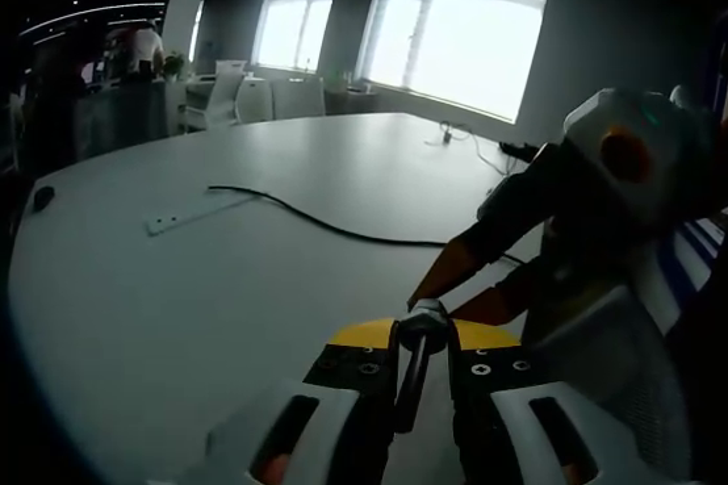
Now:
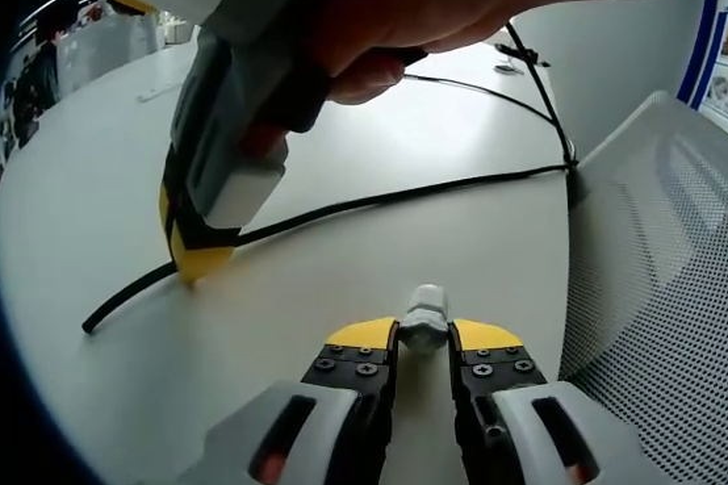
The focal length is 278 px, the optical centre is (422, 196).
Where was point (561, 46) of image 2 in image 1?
hidden
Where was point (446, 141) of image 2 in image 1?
hidden
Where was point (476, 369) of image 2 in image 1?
on the gripper
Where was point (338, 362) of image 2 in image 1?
on the gripper
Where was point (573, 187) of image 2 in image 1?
hidden
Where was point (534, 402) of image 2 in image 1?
on the gripper
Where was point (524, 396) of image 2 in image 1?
on the gripper
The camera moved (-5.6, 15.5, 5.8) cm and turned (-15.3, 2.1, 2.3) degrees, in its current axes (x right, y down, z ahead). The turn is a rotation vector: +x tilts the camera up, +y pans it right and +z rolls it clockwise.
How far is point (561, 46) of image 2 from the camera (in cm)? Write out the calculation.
Match in image 1: hidden, so can't triangulate
Depth by eye: about 182.5 cm
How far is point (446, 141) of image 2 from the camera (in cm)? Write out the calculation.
Match in image 1: hidden, so can't triangulate
Depth by eye: about 29.9 cm
